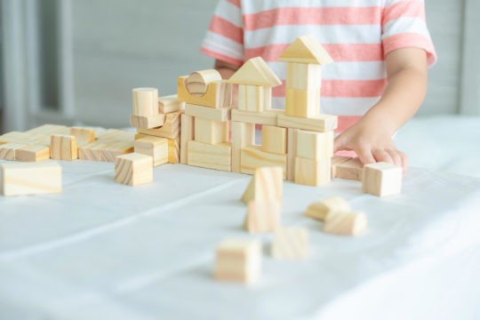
(1) What's the camera depth reading for the scattered block at <381, 179>?
A. 180.2 cm
B. 109.4 cm
C. 66.4 cm
D. 40.4 cm
Solution: B
(2) How far apart are the cube wooden block at <238, 260> and the rectangular wooden block at <210, 156> in real space, point to point?
A. 74.2 cm
B. 36.0 cm
C. 153.0 cm
Solution: B
(3) Camera distance of point <473, 223>?
A. 106.1 cm
B. 52.9 cm
Solution: A
(4) From this vantage point, how far off is the peaked triangular roof piece at <306, 52>?
A. 194.8 cm
B. 112.2 cm
Solution: B
(5) Under 260 cm from the camera, the rectangular wooden block at <210, 156>?
A. No
B. Yes
Solution: B
(6) What's the z-distance of the cube wooden block at <238, 260> from the camera?
A. 563.4 cm
B. 161.7 cm
C. 301.8 cm
D. 86.6 cm
Solution: D
(7) Where along the depth axis is point <68, 232>, counting from the camera?
A. 59.0 cm
B. 97.8 cm
Solution: B
